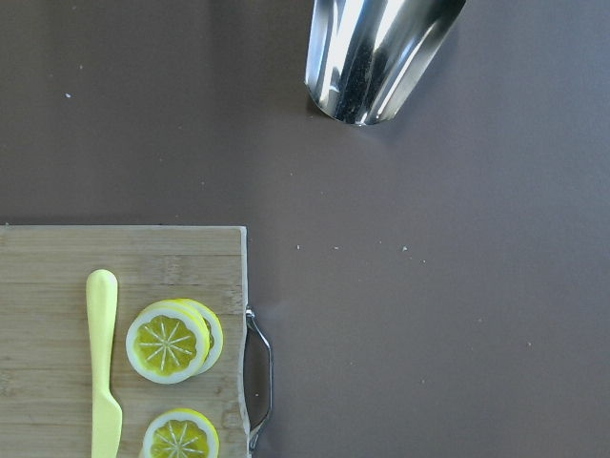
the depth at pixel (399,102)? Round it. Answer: About 0.30m
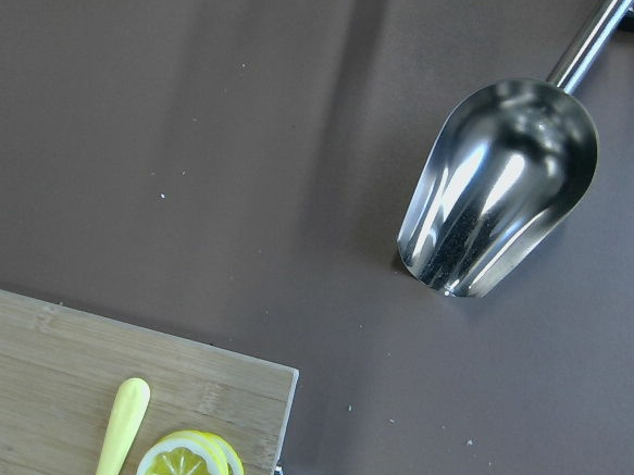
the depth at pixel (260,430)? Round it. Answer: About 0.34m
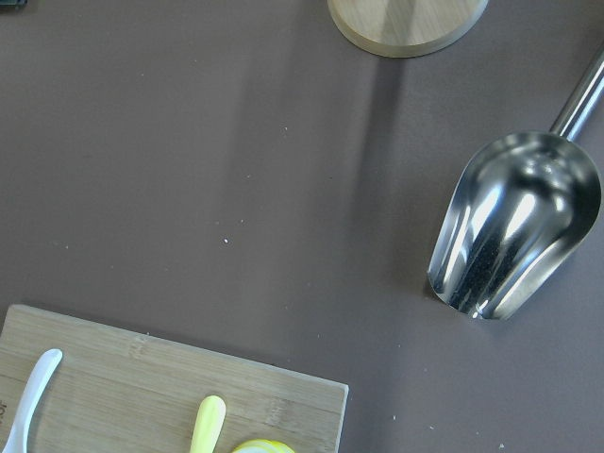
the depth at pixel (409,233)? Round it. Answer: About 0.37m
